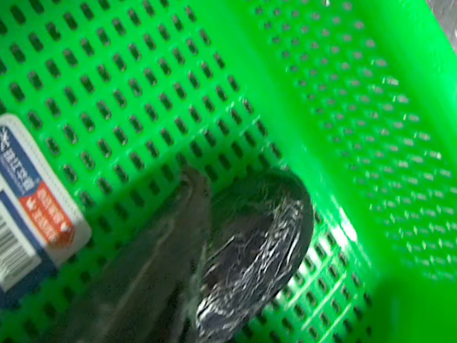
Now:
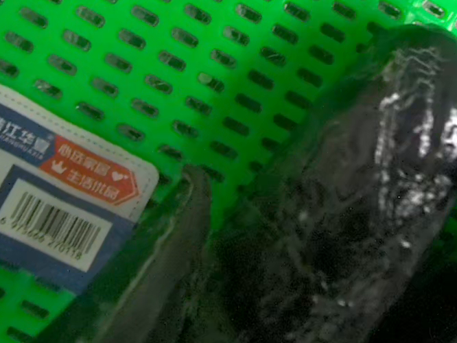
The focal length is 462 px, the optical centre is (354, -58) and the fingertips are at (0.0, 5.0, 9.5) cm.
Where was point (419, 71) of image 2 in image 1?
[290, 216]
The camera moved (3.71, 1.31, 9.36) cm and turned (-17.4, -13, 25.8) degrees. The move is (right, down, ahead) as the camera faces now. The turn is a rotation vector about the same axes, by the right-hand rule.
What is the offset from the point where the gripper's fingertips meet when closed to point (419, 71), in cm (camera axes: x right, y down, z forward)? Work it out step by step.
Same point in image 1: (290, 216)
Lens distortion: small, but non-square pixels can throw off triangulation
Depth by eye ≈ 10.2 cm
Right of the camera ≈ 1.4 cm
Down from the camera ≈ 2.7 cm
From the fingertips = (right, down, depth) - fingertips = (1.4, 2.7, 10.2) - (0.0, 5.0, 9.5) = (1.4, -2.3, 0.7) cm
Between the fingers? no
